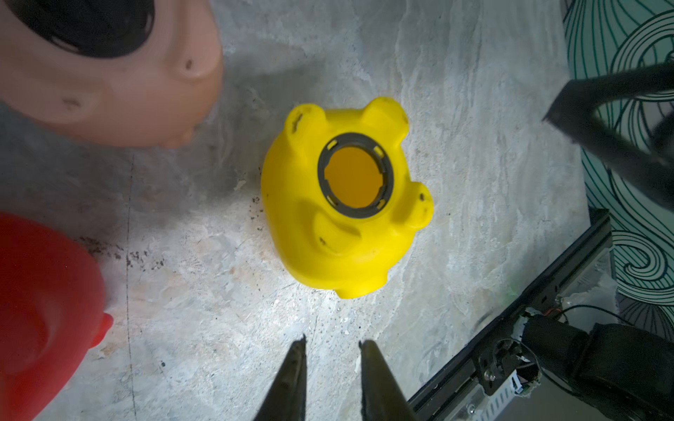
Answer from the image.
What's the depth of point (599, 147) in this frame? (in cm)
10.7 centimeters
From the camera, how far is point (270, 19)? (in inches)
7.7 inches
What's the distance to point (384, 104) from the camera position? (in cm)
13.9 centimeters
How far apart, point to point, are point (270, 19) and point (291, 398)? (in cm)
24.1 centimeters
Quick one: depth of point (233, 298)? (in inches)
7.7 inches
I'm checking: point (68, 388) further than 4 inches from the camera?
yes
